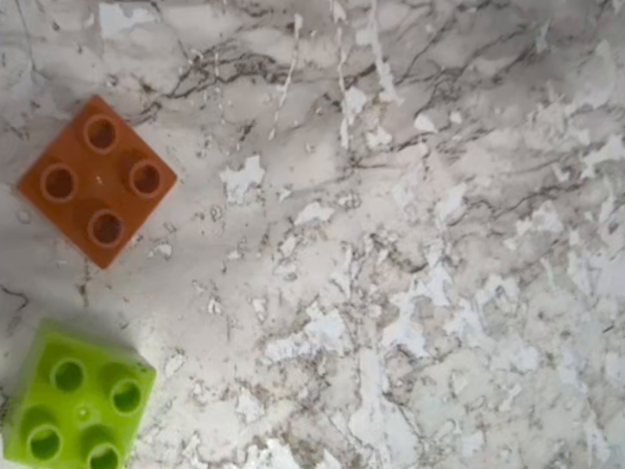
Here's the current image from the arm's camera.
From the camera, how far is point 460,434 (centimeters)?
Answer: 23 cm.
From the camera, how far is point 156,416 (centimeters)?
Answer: 17 cm.
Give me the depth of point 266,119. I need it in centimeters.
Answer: 19 cm.
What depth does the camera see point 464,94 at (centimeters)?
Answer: 22 cm.
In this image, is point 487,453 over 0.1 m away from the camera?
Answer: Yes.
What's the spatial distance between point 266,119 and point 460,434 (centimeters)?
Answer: 13 cm.
